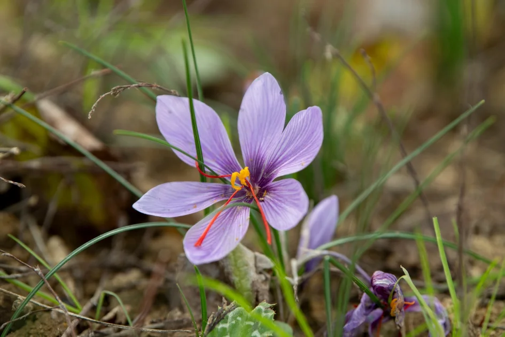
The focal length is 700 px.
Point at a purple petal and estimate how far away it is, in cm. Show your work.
Position in the image: (261, 122)
Endpoints: (252, 181), (267, 73)
Size in pixels = sqrt((267 - 252)^2 + (181 - 73)^2) = 109 px
Real size ≈ 4.1 cm
Depth = focal length * real size / size in pixels = 700 * 4.1 / 109 = 26.3 cm
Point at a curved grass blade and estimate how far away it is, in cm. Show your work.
Position in the image: (404, 161)
Endpoints: (339, 217), (483, 100)
Size in pixels = sqrt((483 - 339)^2 + (217 - 100)^2) = 186 px
Real size ≈ 7.8 cm
Depth = focal length * real size / size in pixels = 700 * 7.8 / 186 = 29.4 cm
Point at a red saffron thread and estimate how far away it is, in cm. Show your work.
Position in the image: (262, 213)
Endpoints: (248, 180), (271, 243)
Size in pixels = sqrt((271 - 248)^2 + (243 - 180)^2) = 67 px
Real size ≈ 2.4 cm
Depth = focal length * real size / size in pixels = 700 * 2.4 / 67 = 25.1 cm
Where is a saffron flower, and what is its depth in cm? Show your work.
Position in the image: (245, 178)
Endpoints: (183, 243), (311, 106)
Size in pixels = sqrt((311 - 183)^2 + (243 - 106)^2) = 187 px
Real size ≈ 7.0 cm
Depth = focal length * real size / size in pixels = 700 * 7.0 / 187 = 26.2 cm
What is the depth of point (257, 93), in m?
0.262
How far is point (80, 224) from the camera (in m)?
0.363
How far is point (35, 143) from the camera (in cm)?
35.9
